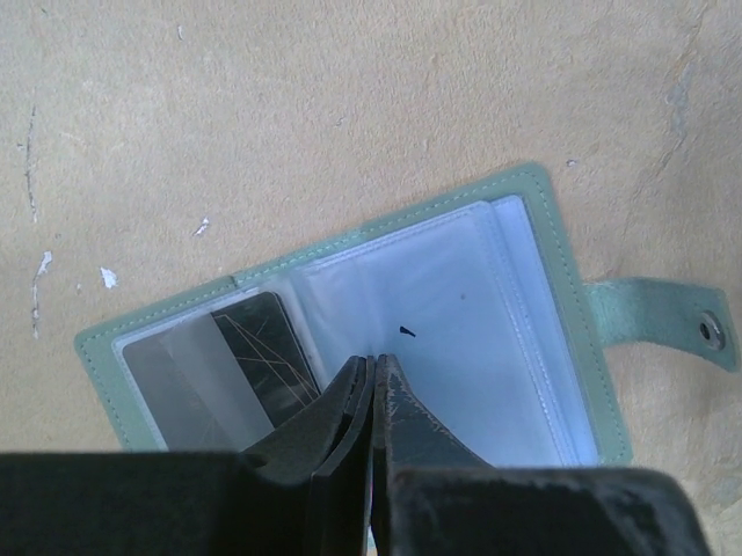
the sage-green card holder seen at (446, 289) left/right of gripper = right
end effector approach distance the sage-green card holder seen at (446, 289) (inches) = 0.9
